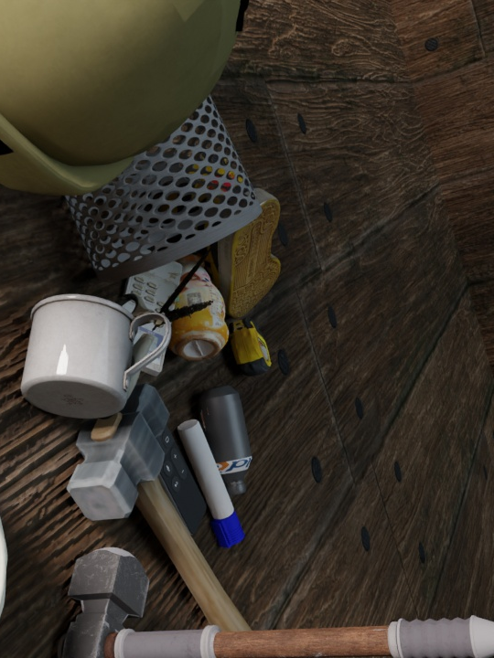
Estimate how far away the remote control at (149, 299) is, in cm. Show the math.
Edges: (171, 261), (147, 376)
True span across the view ≈ 11.0 cm
Span in the image = √((171 - 147)² + (376 - 261)²) = 117 px
Focal length ≈ 840 px
Depth = focal length · true span / span in the image = 840 · 11.0 / 117 = 79.0 cm
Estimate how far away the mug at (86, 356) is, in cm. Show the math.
Edges: (26, 351), (165, 351)
True span across the view ≈ 10.5 cm
Span in the image = 165 - 26 = 139 px
Depth = focal length · true span / span in the image = 840 · 10.5 / 139 = 63.5 cm
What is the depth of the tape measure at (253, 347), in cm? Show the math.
Edges: (241, 319), (256, 375)
True span across the view ≈ 6.6 cm
Span in the image = √((256 - 241)² + (375 - 319)²) = 58 px
Depth = focal length · true span / span in the image = 840 · 6.6 / 58 = 95.6 cm
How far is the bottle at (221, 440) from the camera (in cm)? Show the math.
Edges: (215, 388), (238, 495)
True span across the view ≈ 11.3 cm
Span in the image = √((238 - 215)² + (495 - 388)²) = 109 px
Depth = focal length · true span / span in the image = 840 · 11.3 / 109 = 87.1 cm
